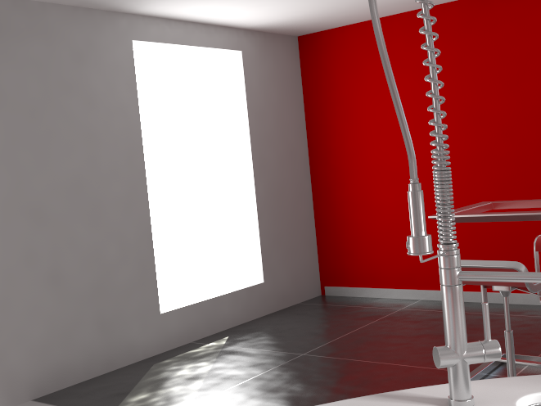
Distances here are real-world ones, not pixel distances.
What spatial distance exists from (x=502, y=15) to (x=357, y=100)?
1.52 meters

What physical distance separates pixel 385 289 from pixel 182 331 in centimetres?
210

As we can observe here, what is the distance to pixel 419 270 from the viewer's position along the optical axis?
21.8 feet

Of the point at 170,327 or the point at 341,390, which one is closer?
the point at 341,390

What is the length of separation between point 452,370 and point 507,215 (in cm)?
254

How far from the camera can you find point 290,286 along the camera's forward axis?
693 centimetres

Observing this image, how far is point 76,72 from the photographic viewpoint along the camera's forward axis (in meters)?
5.05

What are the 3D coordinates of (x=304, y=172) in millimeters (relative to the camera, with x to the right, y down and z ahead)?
(332, -304, 7193)

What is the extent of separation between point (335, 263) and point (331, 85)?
5.72ft

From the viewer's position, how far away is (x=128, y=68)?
17.8 ft

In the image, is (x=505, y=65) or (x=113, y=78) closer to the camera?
(x=113, y=78)

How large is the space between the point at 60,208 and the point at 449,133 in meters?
3.37

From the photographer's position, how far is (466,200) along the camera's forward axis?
20.7 ft

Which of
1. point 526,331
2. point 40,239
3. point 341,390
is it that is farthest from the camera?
point 526,331

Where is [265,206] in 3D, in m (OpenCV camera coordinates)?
(-0.05, 0.03, 6.68)

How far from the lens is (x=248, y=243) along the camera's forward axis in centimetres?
669

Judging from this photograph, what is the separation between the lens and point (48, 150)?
4850 mm

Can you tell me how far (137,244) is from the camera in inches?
214

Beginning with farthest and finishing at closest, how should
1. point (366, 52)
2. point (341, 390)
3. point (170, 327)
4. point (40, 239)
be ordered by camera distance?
1. point (366, 52)
2. point (170, 327)
3. point (40, 239)
4. point (341, 390)

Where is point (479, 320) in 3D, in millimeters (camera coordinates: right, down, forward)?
(1627, 916, 5685)

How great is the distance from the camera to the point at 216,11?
224 inches

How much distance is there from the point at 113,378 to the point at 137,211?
1.23 m
